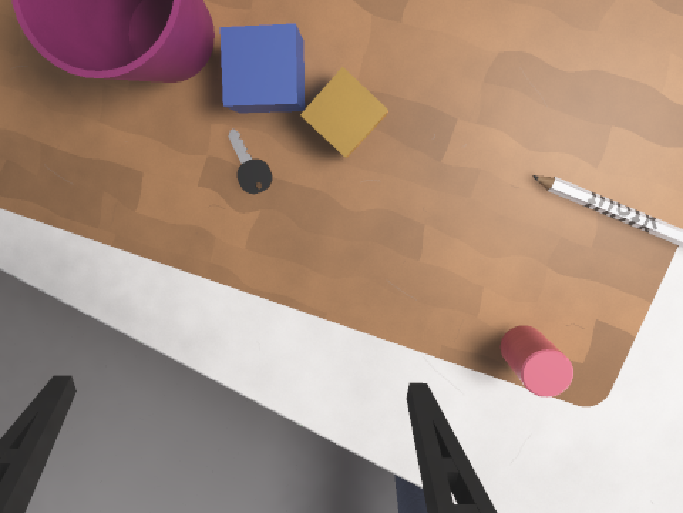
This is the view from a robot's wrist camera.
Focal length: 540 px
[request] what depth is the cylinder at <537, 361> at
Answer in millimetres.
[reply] 289
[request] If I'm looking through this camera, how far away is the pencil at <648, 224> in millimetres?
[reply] 312
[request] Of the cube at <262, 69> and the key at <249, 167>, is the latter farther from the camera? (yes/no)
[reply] Yes
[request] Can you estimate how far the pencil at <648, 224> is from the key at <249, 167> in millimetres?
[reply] 226
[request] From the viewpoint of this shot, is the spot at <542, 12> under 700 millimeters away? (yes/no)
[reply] Yes
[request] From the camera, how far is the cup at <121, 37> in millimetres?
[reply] 299
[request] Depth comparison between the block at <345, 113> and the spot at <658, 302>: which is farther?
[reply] spot at <658, 302>
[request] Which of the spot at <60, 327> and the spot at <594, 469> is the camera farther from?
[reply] spot at <60, 327>
